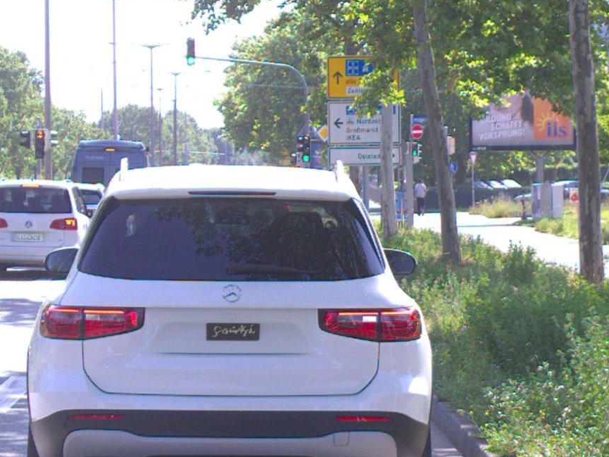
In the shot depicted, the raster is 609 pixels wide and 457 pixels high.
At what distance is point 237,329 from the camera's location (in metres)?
10.2

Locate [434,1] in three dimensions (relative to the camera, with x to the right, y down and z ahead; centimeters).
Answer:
(202, -350, 3755)

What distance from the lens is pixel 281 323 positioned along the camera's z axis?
10.2 m

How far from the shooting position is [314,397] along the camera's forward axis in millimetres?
10192

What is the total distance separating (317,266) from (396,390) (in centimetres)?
63

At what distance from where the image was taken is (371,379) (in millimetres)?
10249

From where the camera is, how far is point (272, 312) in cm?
1023

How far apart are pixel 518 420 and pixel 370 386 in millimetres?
3336

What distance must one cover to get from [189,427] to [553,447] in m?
3.04

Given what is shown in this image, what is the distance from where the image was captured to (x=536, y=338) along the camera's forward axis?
55.2 feet

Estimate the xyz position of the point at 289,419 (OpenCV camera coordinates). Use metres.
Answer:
(-0.06, 0.80, 10.15)

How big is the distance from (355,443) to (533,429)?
3.00 metres

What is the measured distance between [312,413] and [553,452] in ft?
5.19

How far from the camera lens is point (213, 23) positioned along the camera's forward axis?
219 feet

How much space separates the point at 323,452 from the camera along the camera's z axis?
1012cm

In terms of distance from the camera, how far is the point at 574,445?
473 inches

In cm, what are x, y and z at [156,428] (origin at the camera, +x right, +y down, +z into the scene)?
(-62, 83, 1012)

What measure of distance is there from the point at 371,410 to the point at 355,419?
83mm
